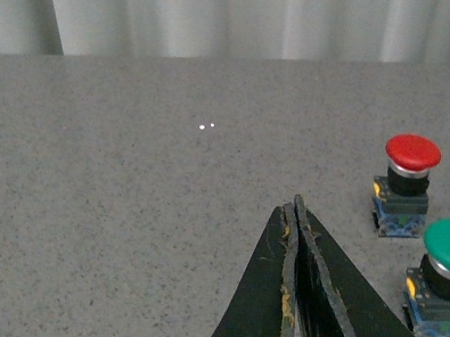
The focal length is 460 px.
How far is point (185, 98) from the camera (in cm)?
56.1
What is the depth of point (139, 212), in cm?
38.0
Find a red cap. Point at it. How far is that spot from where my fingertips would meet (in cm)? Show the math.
Where the fingertips would meet: at (288, 201), depth ≈ 10.2 cm
Red cap: at (410, 151), depth ≈ 32.7 cm
Forward = object depth - fingertip depth = 32.7 - 10.2 = 22.5 cm
Right of the fingertips ≈ 11.1 cm
Down from the fingertips ≈ 0.5 cm
Distance = sqrt(forward^2 + right^2 + down^2) = sqrt(22.5^2 + 11.1^2 + 0.5^2) = 25.1 cm
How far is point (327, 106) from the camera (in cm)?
54.5
